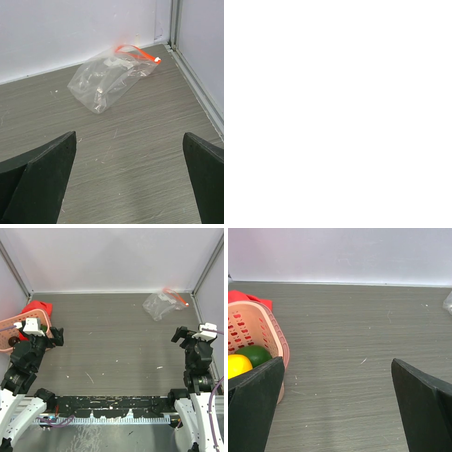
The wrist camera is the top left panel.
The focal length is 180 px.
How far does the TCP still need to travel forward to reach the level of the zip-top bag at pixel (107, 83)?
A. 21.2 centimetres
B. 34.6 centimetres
B. 34.6 centimetres
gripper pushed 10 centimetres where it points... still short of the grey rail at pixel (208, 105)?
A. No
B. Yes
B. Yes
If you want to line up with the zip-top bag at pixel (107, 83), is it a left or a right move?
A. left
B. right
A. left
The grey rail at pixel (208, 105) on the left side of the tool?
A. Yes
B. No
B. No
